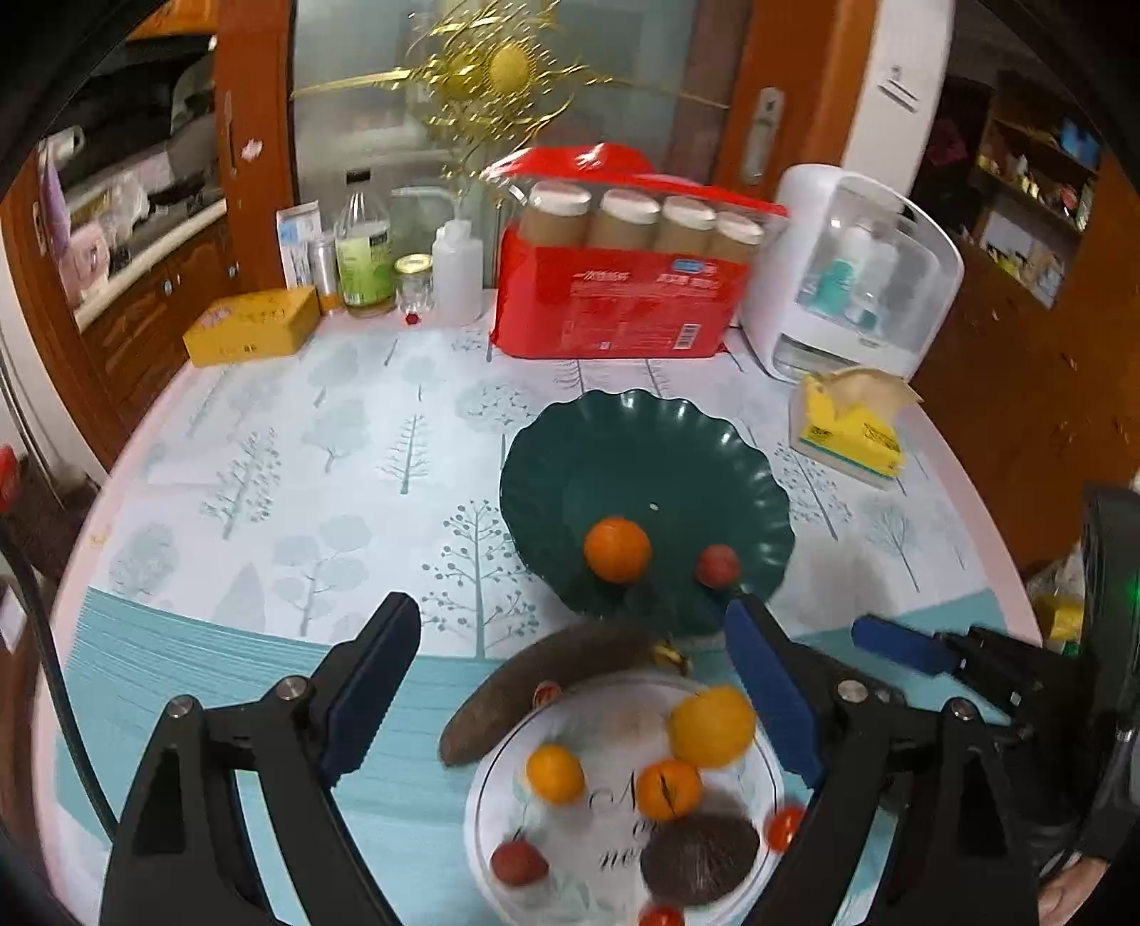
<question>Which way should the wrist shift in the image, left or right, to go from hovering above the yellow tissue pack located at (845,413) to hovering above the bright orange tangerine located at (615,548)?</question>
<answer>left</answer>
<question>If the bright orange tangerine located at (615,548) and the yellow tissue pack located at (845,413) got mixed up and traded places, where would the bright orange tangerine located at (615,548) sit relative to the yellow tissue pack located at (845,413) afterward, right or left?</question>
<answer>right</answer>
